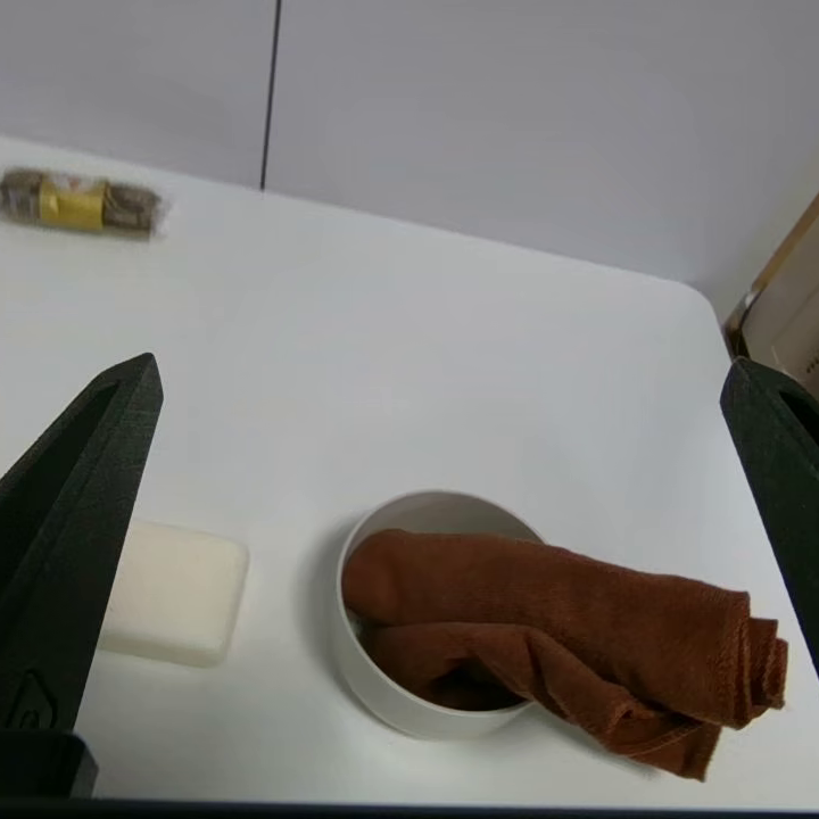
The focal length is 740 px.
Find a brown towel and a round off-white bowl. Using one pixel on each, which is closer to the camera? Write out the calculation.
Brown towel: at (498, 615), depth: about 30.3 cm
Round off-white bowl: at (438, 513), depth: about 38.4 cm
Comparison: 30.3 < 38.4
Closer: brown towel
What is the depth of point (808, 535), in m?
0.101
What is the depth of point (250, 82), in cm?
57.1
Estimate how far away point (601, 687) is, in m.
0.274
